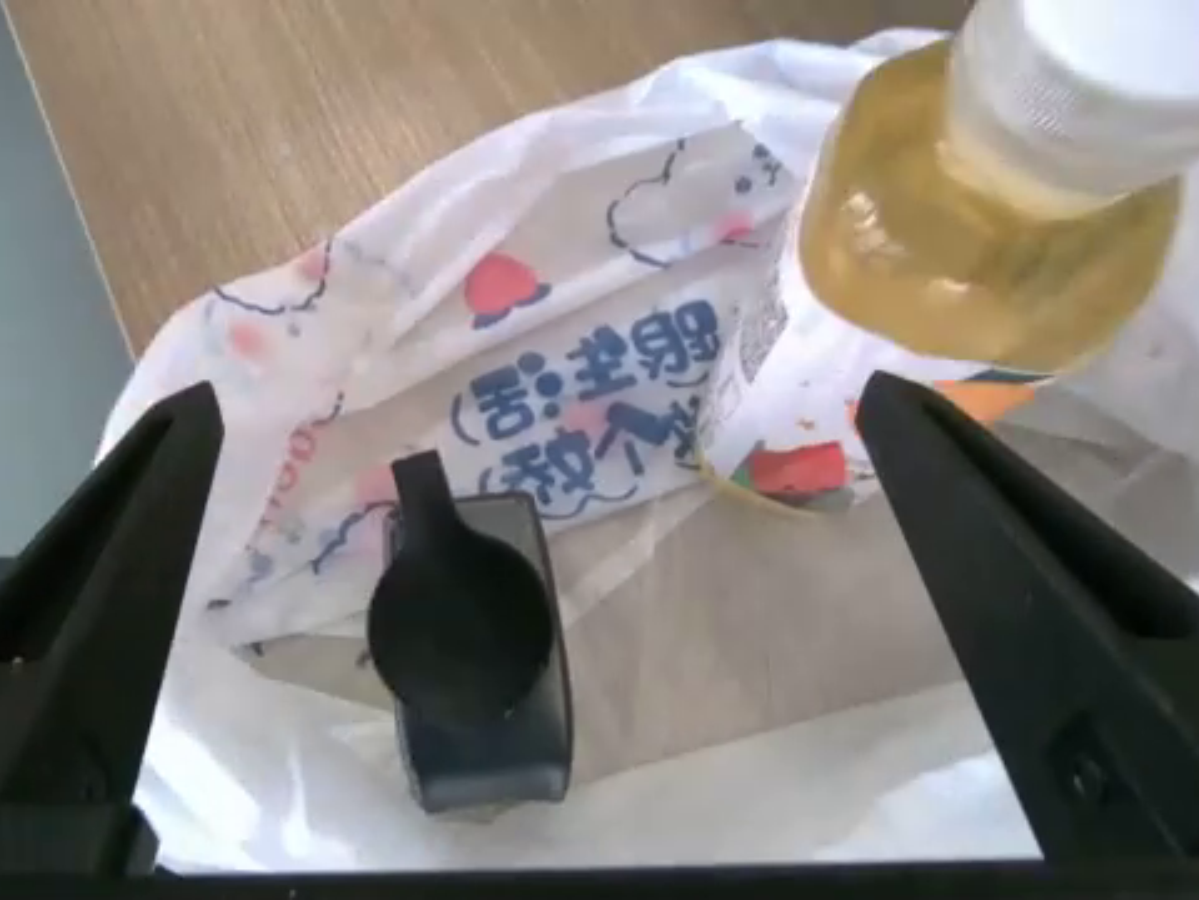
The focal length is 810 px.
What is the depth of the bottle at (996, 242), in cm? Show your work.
Physical size ≈ 6.1 cm
Opposite edges: (826, 144), (1127, 318)
Size in the image = √((1127 - 826)² + (318 - 144)²) = 348 px
Depth = focal length × physical size / size in the image = 810 × 6.1 / 348 = 14.2 cm
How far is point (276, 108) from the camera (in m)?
0.34
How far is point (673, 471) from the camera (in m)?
0.28
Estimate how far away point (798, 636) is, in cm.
25.7
